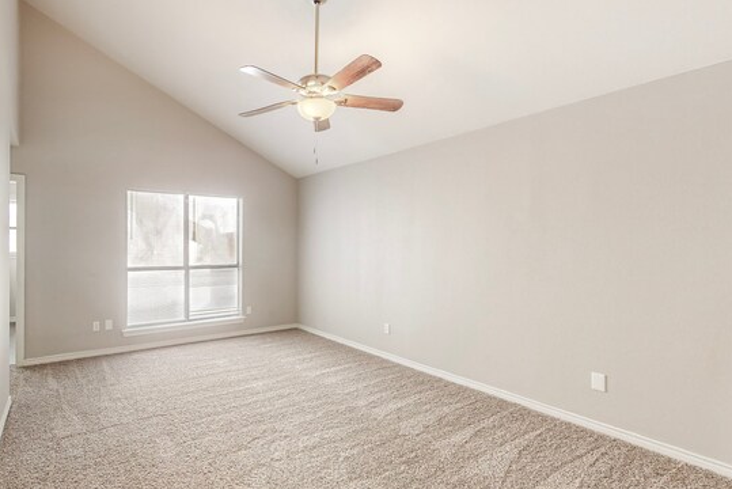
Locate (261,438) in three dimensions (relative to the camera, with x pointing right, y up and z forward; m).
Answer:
(-0.73, -1.37, 2.94)

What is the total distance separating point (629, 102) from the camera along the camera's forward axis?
9.07ft

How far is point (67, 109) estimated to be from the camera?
4.92m

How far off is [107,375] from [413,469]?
3.50 m

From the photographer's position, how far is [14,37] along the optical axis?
4.00 m

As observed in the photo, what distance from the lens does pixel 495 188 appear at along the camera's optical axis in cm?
367

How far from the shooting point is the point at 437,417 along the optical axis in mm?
3209

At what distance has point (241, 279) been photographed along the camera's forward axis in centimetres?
621

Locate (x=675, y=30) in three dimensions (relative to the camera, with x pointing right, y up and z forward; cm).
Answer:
(179, 124, 228)

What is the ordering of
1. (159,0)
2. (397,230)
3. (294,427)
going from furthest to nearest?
(397,230) > (159,0) > (294,427)

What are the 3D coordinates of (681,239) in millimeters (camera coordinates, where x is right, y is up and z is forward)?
(2015, 30, 2511)

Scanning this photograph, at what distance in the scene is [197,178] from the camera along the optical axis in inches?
227

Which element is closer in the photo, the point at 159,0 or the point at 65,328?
the point at 159,0

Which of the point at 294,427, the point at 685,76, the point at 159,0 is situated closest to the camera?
the point at 685,76

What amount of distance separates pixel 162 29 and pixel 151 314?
11.4ft

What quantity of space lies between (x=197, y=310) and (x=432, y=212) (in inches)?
147

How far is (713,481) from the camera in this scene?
2258 mm

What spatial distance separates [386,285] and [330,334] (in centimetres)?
147

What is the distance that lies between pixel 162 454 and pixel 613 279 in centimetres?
329

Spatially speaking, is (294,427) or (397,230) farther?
(397,230)

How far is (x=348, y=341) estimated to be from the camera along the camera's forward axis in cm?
556

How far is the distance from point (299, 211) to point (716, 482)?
5.67 metres

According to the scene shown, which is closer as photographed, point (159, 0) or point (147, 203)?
point (159, 0)
